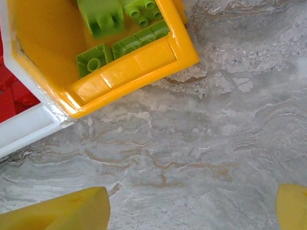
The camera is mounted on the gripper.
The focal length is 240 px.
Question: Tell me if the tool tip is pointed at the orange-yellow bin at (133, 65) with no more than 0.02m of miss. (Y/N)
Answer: N

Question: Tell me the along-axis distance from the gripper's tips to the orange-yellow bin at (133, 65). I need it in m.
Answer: 0.112

